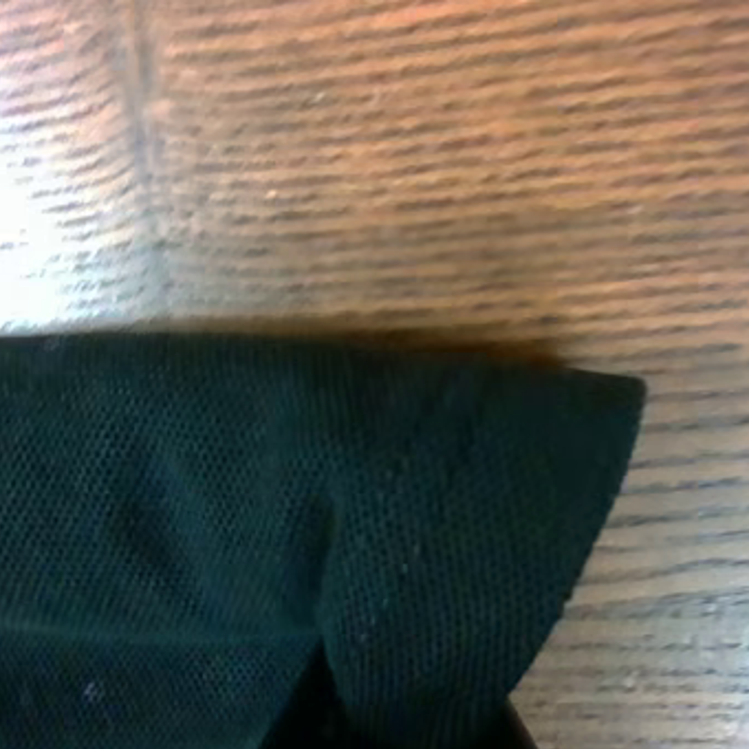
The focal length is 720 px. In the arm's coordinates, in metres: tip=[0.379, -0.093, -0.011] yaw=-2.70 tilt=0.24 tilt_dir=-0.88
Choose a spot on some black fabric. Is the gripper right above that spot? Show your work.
Black fabric: at (60, 536)
Going straight down, the gripper lands at: (410, 640)
Error right in the image ~ -0.047 m
Error up in the image ~ 0.015 m
Image right, in the arm's axes = (cos(yaw), sin(yaw)) = (cos(-2.70), sin(-2.70)) = (-0.904, -0.427)
Image up, in the arm's axes = (-sin(yaw), cos(yaw)) = (0.427, -0.904)
Move = error right * image right + error up * image up = -0.047 * (-0.904, -0.427) + 0.015 * (0.427, -0.904) = (0.049, 0.007) m
Goal = tip + move = (0.379, -0.093) + (0.049, 0.007) = (0.428, -0.086) m
Length of the move = sqrt(0.049**2 + 0.007**2) = 0.049 m
Lined up (within 0.02 m)? 0.049 >= 0.02, so no
